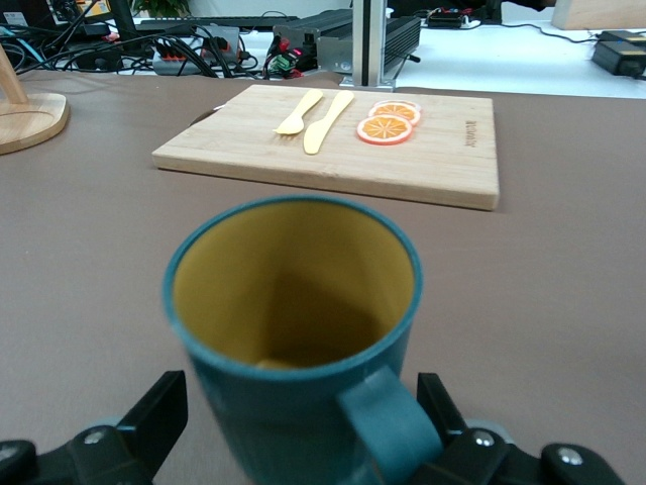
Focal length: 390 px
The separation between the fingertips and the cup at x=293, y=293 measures 4.6 cm.
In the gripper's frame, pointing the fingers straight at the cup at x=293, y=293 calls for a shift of 0.5 cm to the left and 3.8 cm up.
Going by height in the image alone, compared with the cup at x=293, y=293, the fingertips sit lower.
